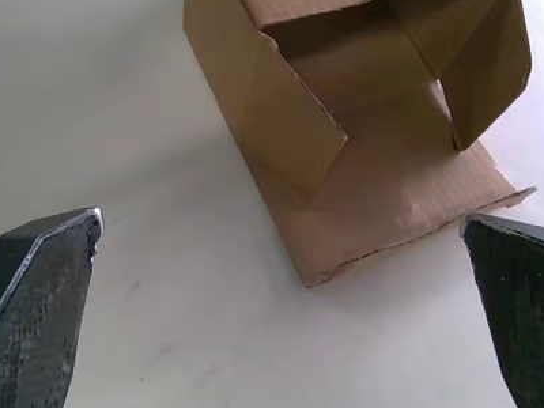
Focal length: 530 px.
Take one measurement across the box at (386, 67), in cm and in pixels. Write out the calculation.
True span ≈ 11.4 cm
Opposite edges: (212, 85), (529, 53)
Apparent span = √((529 − 212)² + (85 − 53)²) = 319 px
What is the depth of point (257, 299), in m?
0.179
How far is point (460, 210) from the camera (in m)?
0.201
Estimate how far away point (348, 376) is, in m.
0.169
